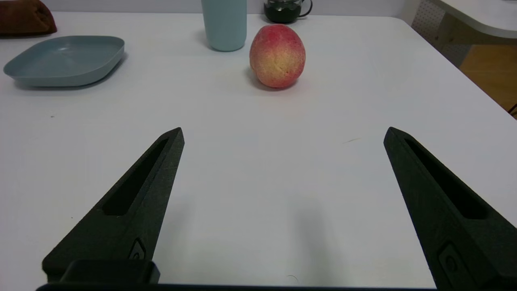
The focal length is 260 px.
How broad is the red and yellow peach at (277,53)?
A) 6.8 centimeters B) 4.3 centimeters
A)
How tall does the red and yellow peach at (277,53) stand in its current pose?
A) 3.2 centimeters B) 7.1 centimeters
B)
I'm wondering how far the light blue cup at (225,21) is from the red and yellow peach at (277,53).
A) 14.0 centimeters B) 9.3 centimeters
A)
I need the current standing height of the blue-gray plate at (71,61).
2.2 centimeters
